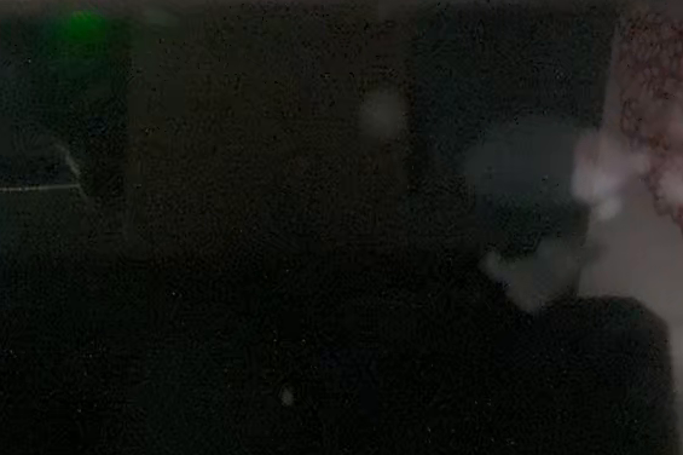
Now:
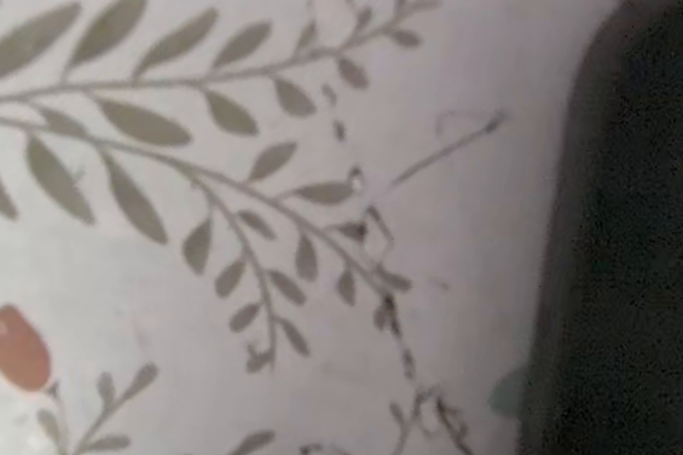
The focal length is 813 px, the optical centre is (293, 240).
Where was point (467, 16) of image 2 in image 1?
out of view
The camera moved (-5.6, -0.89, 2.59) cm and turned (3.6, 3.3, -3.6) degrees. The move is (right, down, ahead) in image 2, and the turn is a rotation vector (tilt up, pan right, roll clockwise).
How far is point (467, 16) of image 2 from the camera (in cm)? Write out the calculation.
Match in image 1: out of view, so can't triangulate
Estimated depth: about 7.8 cm
